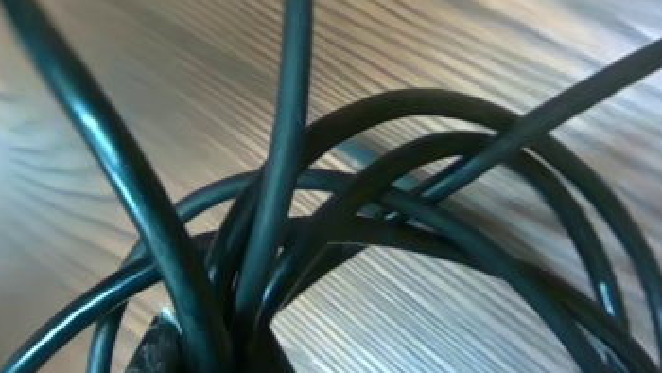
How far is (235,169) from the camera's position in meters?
0.276

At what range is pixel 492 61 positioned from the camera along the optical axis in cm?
22.0

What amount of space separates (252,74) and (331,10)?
4.7cm

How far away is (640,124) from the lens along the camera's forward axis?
0.200 metres

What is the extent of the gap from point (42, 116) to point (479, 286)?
0.881ft

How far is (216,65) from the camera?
0.924 feet

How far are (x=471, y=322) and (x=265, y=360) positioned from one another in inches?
6.23

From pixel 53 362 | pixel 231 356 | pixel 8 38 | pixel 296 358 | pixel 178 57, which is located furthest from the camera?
pixel 8 38

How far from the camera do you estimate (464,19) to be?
22.5 centimetres

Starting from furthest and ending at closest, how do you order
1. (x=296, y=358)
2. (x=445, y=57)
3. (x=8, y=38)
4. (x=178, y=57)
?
(x=8, y=38) > (x=178, y=57) > (x=296, y=358) > (x=445, y=57)

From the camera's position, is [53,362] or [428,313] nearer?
[428,313]

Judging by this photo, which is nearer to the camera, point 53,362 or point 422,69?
point 422,69

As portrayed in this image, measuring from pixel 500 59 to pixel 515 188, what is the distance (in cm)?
4.4

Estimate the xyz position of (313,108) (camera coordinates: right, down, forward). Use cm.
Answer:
(-0.8, -3.2, 25.5)

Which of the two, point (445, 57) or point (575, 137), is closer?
point (575, 137)

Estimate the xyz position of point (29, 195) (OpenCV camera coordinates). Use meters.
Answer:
(-0.185, 0.007, 0.355)

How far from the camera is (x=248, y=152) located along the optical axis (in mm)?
273

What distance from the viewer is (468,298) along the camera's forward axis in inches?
8.87

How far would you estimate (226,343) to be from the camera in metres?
0.077

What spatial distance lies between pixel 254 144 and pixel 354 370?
100 millimetres

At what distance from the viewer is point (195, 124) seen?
28.8 centimetres

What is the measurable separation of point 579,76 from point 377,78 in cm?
7.0

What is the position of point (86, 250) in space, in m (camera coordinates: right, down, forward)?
(-0.135, 0.036, 0.327)
